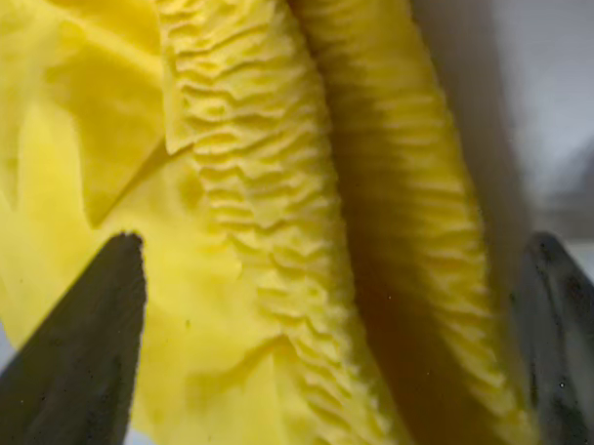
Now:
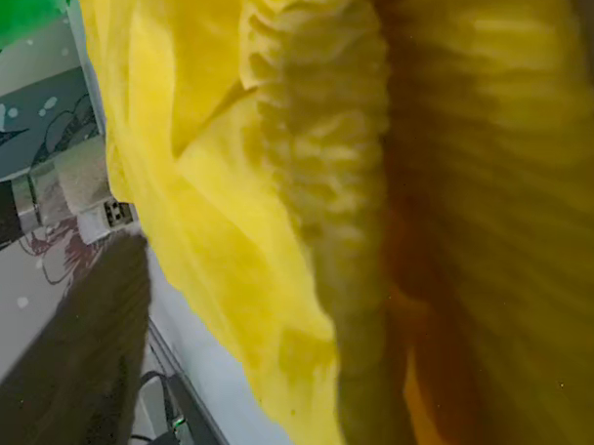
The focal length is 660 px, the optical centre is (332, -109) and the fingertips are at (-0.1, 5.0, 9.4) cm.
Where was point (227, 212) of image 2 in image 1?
[154, 260]
